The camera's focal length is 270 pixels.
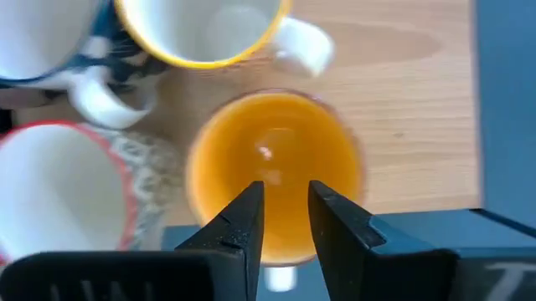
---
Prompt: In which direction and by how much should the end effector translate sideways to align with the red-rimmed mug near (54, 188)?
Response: left: 13.0 centimeters

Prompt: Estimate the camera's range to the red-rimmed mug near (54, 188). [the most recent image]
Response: 15.1 centimeters

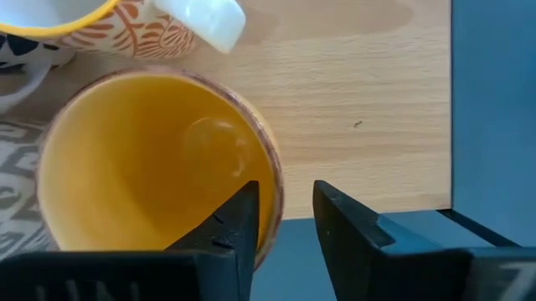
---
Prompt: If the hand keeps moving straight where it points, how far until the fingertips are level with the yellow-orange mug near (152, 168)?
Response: 4.0 centimeters

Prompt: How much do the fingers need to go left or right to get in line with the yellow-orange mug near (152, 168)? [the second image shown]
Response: left: 7.4 centimeters

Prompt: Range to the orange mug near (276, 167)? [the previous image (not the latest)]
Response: 18.9 centimeters

